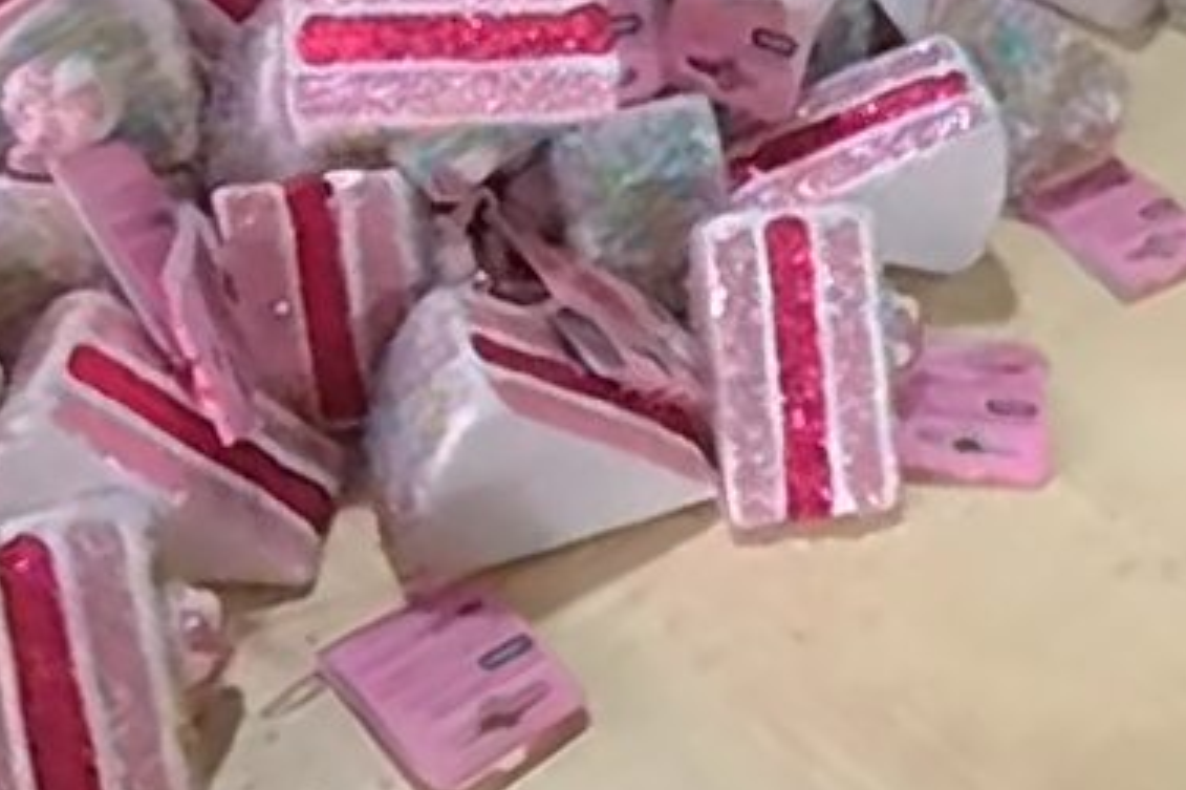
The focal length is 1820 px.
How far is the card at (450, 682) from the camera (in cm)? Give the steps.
Endpoints: (390, 611), (517, 771)
True span ≈ 5.0 cm
Span in pixels = √((517 − 390)² + (771 − 611)²) = 204 px
Distance from the camera = focal length × true span / span in pixels = 1820 × 5.0 / 204 = 44.6 cm
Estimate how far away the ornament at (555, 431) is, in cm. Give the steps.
Endpoints: (375, 507), (696, 407)
True span ≈ 8.9 cm
Span in pixels = √((696 − 375)² + (507 − 407)²) = 336 px
Distance from the camera = focal length × true span / span in pixels = 1820 × 8.9 / 336 = 48.2 cm
